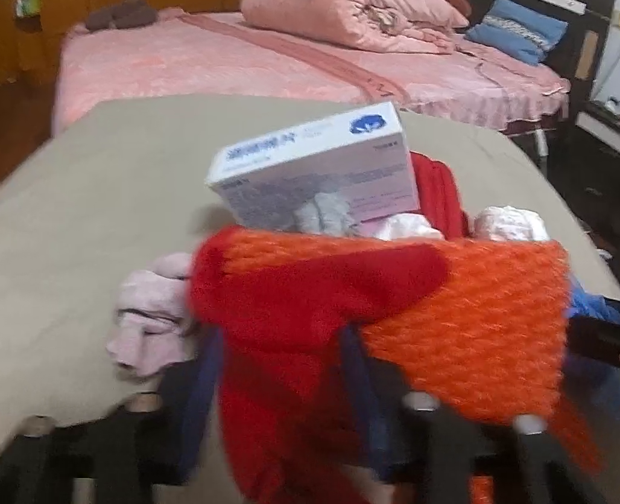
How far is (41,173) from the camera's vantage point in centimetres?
26.1

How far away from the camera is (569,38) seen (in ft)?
3.976

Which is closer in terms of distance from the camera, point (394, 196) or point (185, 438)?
point (185, 438)

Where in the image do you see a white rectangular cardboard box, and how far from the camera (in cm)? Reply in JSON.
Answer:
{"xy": [318, 164], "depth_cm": 17.7}

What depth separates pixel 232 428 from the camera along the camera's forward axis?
126mm

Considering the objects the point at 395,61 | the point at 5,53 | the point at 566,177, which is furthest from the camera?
the point at 5,53

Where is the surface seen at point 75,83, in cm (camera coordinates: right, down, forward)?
(-50.1, -36.2, 61.9)

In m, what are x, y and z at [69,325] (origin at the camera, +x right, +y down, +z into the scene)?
(-0.124, 0.040, 0.161)

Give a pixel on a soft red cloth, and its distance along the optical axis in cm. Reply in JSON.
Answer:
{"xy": [300, 309], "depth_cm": 12.1}

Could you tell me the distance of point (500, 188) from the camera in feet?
1.053

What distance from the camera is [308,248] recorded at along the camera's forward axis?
0.136 m

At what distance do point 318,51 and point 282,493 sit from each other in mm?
1049

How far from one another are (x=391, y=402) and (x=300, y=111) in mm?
371

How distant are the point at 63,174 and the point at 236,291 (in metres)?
0.241

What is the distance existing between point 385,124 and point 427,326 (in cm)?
10.0

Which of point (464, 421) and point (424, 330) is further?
point (424, 330)

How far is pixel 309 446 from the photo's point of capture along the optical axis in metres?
0.119

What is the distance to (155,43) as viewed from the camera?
95.0 cm

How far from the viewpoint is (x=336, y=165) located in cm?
17.7
